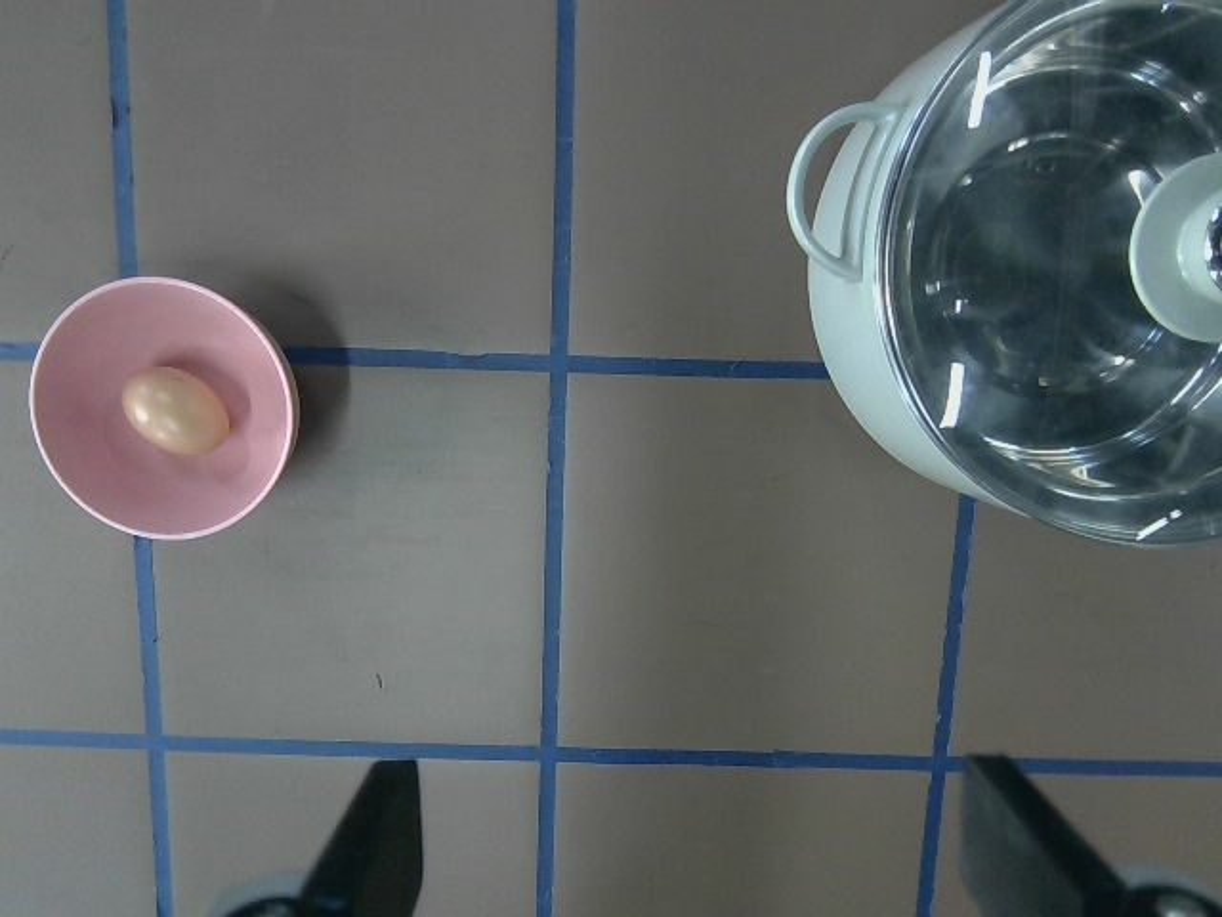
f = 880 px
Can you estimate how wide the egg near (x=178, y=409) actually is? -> Somewhere near 0.057 metres.
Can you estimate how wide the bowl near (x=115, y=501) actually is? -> Somewhere near 0.134 metres.
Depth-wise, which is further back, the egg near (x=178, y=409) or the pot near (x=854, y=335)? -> The egg is the more distant one.
